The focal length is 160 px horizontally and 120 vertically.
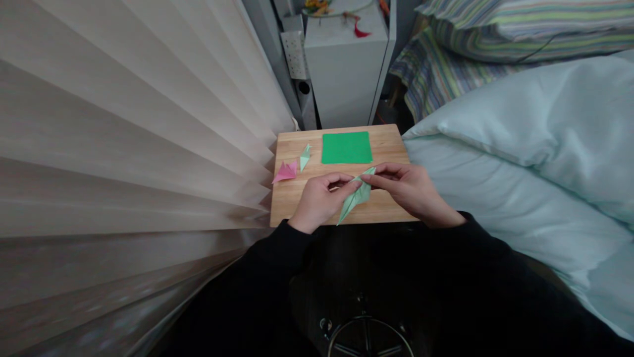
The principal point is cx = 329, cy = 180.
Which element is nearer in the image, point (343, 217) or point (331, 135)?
point (343, 217)

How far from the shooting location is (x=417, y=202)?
0.644 ft

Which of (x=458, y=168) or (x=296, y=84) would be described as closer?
(x=458, y=168)

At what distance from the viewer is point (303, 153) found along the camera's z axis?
1.598ft

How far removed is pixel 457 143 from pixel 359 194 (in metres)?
0.34

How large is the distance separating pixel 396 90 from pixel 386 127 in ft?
2.53

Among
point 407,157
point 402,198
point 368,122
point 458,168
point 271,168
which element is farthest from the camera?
point 368,122

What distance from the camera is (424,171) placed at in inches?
8.47

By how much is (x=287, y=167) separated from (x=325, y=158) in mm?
121

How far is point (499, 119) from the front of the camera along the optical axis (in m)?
0.31

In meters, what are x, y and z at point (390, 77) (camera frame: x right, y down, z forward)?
(0.397, -0.885, 1.020)

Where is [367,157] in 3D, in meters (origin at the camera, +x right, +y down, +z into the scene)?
(0.116, -0.090, 0.470)

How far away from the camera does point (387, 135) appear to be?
0.51 meters

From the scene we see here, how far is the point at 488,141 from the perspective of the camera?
31.9cm

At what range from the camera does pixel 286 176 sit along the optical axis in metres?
0.44

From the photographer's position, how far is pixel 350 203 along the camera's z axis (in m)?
0.26

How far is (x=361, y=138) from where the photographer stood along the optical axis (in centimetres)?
49.6

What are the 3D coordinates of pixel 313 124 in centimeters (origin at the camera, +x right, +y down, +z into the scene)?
(-8.4, -39.7, 84.2)

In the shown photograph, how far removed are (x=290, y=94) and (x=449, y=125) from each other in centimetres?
67.3

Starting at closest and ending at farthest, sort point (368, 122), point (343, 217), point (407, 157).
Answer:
point (343, 217)
point (407, 157)
point (368, 122)

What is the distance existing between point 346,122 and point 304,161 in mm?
457

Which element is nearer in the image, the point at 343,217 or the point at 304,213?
the point at 304,213

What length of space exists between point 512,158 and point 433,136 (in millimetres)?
185
